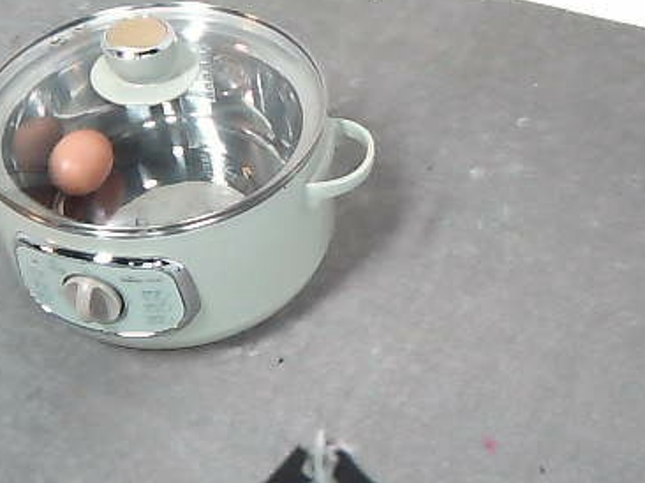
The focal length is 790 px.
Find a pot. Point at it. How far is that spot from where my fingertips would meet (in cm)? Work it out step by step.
Where the fingertips would meet: at (325, 464), depth ≈ 13.4 cm
Pot: at (164, 226), depth ≈ 47.5 cm
Forward = object depth - fingertip depth = 47.5 - 13.4 = 34.1 cm
Right of the fingertips ≈ -9.6 cm
Down from the fingertips ≈ -7.7 cm
Total distance = √(forward² + right² + down²) = √(34.1² + (-9.6)² + (-7.7)²) = 36.3 cm
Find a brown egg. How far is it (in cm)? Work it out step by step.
Position in the image: (83, 154)
Edge pixels: (81, 131), (81, 194)
Size in the image = 194 - 131 = 63 px
Actual size ≈ 4.6 cm
Distance = focal length × actual size / size in the image = 790 × 4.6 / 63 = 57.7 cm
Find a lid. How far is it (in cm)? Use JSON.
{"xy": [148, 118], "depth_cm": 60.2}
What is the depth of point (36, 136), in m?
0.571
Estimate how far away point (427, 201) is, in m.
0.664
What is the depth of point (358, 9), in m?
0.832
